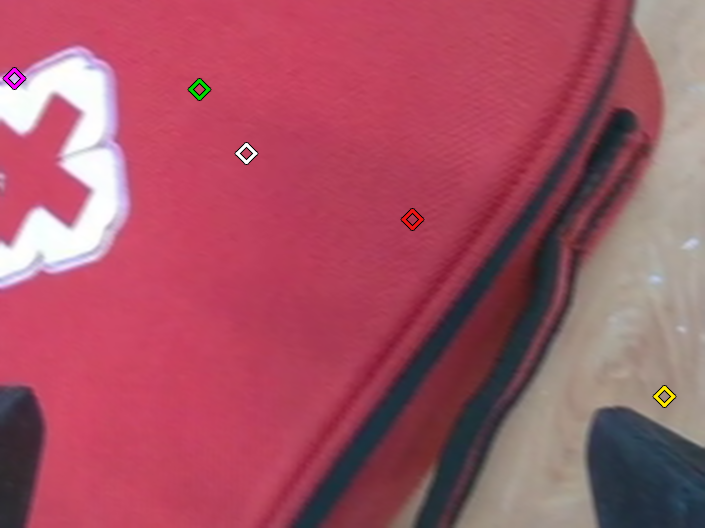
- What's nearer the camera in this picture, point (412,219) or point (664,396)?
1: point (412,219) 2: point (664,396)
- 1
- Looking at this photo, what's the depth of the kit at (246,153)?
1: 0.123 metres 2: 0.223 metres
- 2
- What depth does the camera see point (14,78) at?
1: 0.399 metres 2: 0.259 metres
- 2
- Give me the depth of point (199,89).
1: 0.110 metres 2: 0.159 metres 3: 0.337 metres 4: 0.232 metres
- 4
